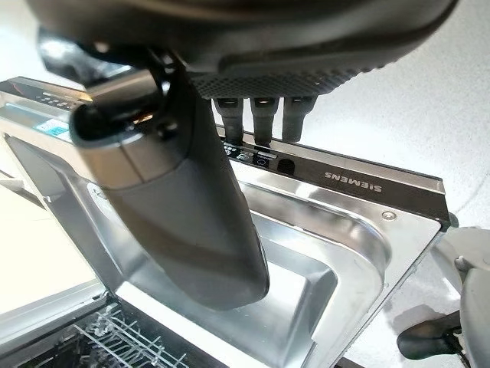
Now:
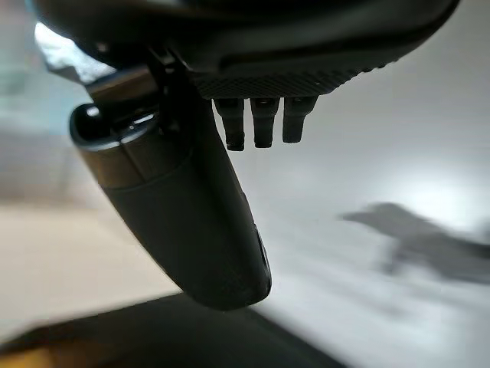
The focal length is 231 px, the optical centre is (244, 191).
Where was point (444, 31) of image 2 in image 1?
[421, 93]
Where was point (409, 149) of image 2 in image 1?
hidden
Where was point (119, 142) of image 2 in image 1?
on the gripper
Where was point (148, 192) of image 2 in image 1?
on the gripper
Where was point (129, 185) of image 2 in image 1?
on the gripper
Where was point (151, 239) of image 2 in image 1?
on the gripper
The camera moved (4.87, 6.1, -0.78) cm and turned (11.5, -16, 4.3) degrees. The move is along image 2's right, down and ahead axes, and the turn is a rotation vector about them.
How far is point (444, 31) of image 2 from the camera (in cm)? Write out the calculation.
Match in image 1: (421, 93)
Lens distortion: small
Without the rotation = (421, 93) rotated by (-11.5, 16, -4.3) degrees = (523, 105)
Parallax in x = 523 − 444 = 79 px
Pixels from centre = 523 − 244 = 279 px
Depth = (focal length × move right − pixels from centre × move ahead) / parallax = (231 × 4.87 − 279 × (-0.78)) / 79 = (1124.97 − (-217.62)) / 79 = 1342.59 / 79 = 17.0 cm
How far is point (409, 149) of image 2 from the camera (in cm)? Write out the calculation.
Match in image 1: hidden, so can't triangulate
Depth ≈ 19.4 cm
